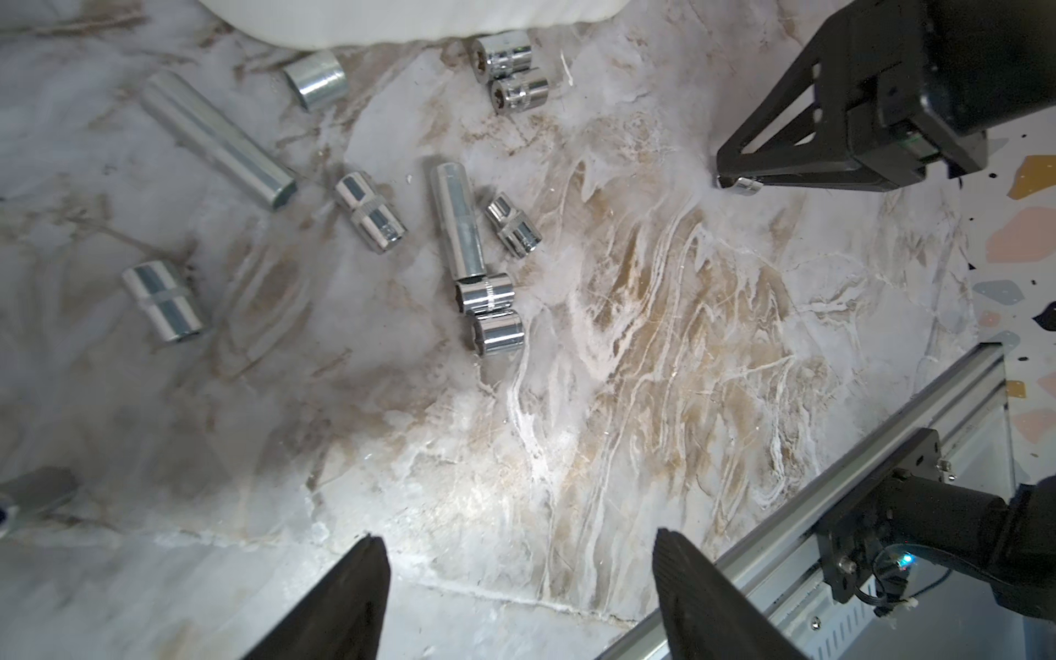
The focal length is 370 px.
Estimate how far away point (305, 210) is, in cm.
15.3
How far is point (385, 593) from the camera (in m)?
0.095
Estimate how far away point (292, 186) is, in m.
0.143
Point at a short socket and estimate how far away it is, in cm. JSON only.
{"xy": [518, 92], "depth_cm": 18.0}
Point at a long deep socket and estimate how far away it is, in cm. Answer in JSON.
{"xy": [174, 102], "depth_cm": 12.6}
